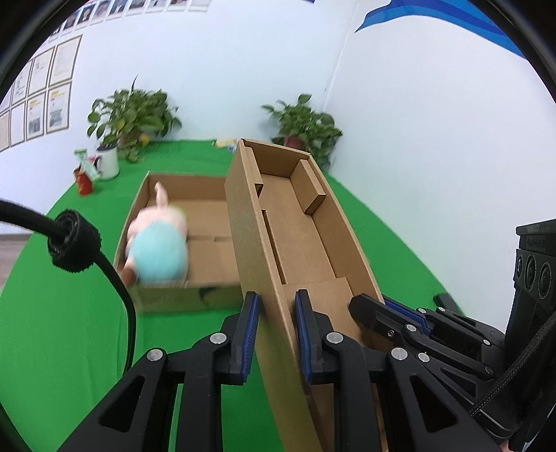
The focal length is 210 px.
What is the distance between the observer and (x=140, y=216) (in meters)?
0.29

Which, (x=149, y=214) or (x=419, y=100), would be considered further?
(x=419, y=100)

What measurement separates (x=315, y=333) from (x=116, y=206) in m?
0.57

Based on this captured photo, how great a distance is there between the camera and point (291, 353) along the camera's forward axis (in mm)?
99

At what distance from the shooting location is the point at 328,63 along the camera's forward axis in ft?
3.07

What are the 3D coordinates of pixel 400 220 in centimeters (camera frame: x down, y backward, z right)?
(-7.9, -72.3, 47.3)

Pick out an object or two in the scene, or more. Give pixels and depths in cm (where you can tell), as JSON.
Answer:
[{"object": "green table", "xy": [70, 329]}, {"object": "narrow cardboard lid", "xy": [299, 222], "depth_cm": 20.8}, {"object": "open cardboard box", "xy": [208, 222], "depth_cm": 46.4}, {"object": "plush toy", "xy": [157, 243], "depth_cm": 24.8}]

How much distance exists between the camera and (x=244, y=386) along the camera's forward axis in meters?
0.23

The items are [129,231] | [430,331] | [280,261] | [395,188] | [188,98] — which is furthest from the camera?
[188,98]

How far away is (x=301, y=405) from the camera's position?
0.288ft

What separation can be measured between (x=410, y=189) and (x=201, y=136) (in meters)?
1.07

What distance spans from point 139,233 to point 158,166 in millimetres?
547

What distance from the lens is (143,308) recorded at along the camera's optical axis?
255 millimetres

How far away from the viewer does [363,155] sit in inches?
34.15

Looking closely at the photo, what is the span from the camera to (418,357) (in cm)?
6.7

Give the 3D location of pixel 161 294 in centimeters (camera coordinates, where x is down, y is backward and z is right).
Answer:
(7.3, -25.3, -15.9)

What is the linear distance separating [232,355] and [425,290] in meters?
0.61

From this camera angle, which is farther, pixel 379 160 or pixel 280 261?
pixel 379 160
